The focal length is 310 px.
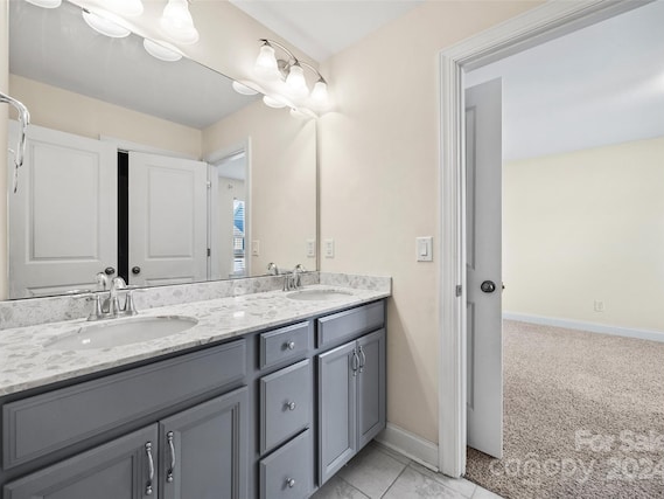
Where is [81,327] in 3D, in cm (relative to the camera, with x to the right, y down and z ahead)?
(-82, 26, 98)

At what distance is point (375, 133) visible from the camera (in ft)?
5.74

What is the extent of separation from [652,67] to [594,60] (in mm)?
457

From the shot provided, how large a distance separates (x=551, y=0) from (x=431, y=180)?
786 mm

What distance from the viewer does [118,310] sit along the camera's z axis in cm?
115

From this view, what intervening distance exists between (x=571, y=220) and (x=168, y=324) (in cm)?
470

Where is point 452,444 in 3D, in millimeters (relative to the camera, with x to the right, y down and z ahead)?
(562, 915, 1464)

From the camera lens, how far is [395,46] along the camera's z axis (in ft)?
5.53

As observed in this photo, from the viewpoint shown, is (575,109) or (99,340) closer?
(99,340)

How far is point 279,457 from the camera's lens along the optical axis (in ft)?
3.62

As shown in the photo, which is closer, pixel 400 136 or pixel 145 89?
pixel 145 89

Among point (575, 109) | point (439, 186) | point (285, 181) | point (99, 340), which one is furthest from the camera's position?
point (575, 109)

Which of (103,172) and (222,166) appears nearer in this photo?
(103,172)

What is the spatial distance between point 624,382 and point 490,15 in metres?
2.88

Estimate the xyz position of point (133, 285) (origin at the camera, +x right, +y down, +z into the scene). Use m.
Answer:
(-0.84, 0.15, 1.27)

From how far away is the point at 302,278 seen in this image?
195cm

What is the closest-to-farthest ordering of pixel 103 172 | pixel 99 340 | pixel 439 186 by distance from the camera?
pixel 99 340 → pixel 103 172 → pixel 439 186

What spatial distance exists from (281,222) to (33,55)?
125cm

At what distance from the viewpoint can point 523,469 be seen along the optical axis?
1.50m

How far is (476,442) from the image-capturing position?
1.66 m

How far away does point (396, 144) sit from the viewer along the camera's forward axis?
1.67 m

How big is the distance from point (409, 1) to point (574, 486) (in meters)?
2.41

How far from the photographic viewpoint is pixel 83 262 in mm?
1138
